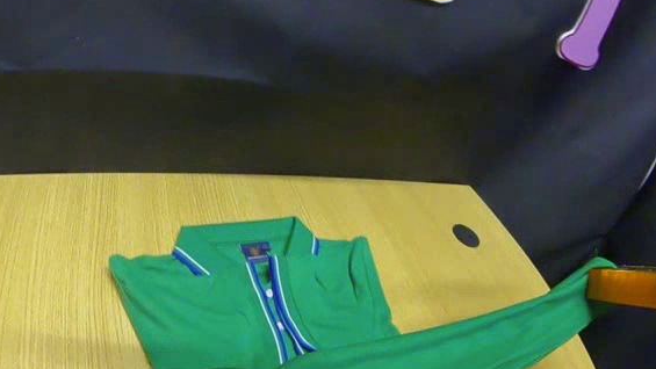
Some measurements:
Find the depth of the point at [124, 87]. Report lengths in cm. 30.4
quick q: the point at [64, 85] farther from cam than the point at [285, 78]? (Y/N) N
How far is the point at [139, 127] from me, looking through this camera? Report lengths in cm. 33.5
